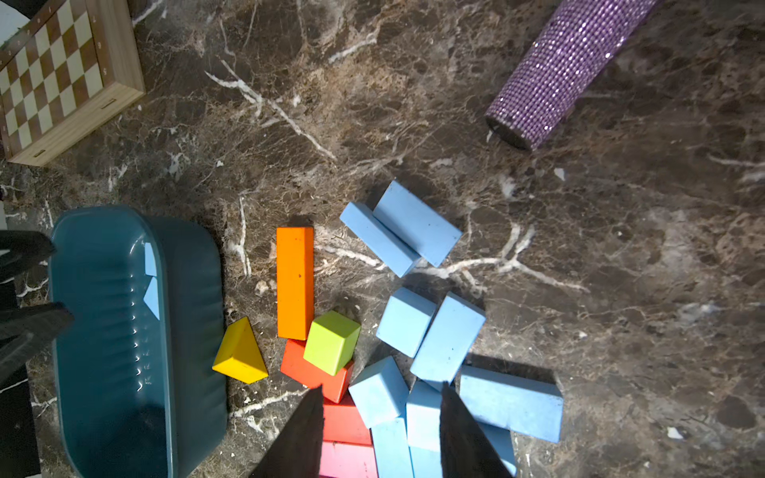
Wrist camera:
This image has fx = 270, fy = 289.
Operator: If the blue brick at 410,311 is pushed straight away from the glitter tube, which way does the blue brick at 410,311 slide in the image, right or left?
[1] right
[2] left
Robot: 2
Operator: In top-left-origin pixel coordinates, is the y of the blue block at 407,216 minus the y of the pink block at 346,460 negative or positive?
[1] positive
[2] negative
Robot: 2
Operator: Sorting the blue brick at 410,311 and the glitter tube by pixel x in ascending order, which comes first, the glitter tube or the blue brick at 410,311?
[1] the glitter tube
[2] the blue brick
Robot: 2
Operator: Measuring in pixels up from the bottom edge of the photo, is the blue block at 407,216 at a greater height than the blue brick at 410,311?
[1] no
[2] yes
Robot: 2
Operator: Is it correct to say that the glitter tube sits nearer to the camera than the pink block at 346,460?
[1] no
[2] yes
Robot: 2
